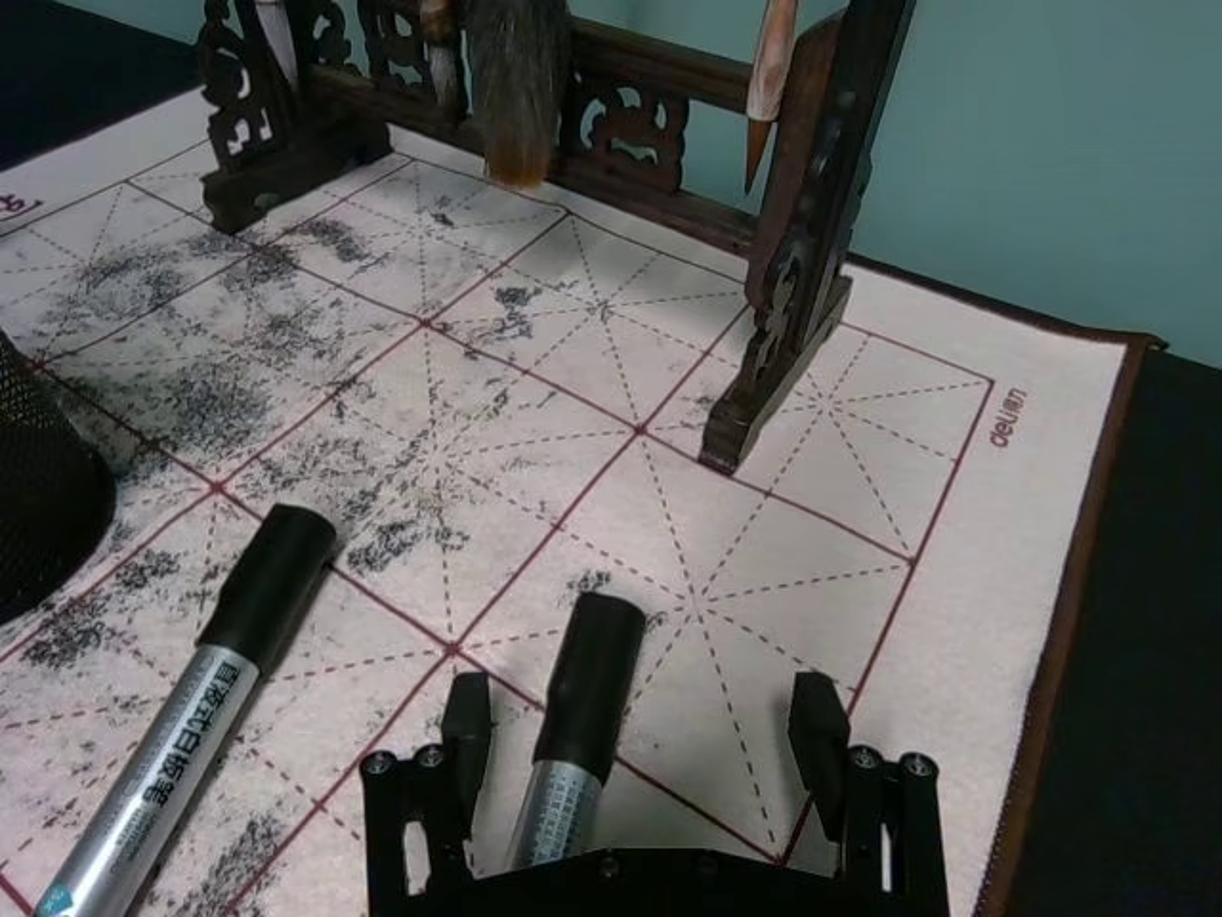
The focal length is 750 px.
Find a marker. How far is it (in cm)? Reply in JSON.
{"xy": [111, 860], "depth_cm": 15.7}
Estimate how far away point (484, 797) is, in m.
0.180
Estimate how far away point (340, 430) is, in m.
0.257
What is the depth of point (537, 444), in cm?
25.5
